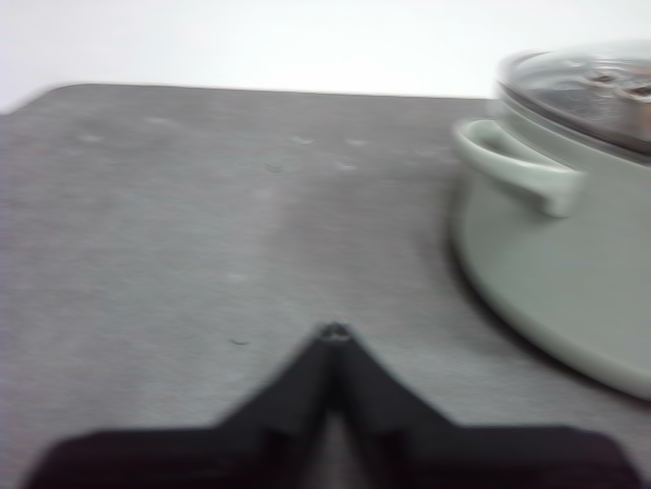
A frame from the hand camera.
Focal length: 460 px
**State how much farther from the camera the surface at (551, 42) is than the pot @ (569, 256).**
About 466 millimetres

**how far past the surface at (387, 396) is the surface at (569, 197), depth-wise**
About 136 millimetres

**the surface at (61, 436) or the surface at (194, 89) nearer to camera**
The surface at (61, 436)

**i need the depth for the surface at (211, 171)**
About 465 millimetres

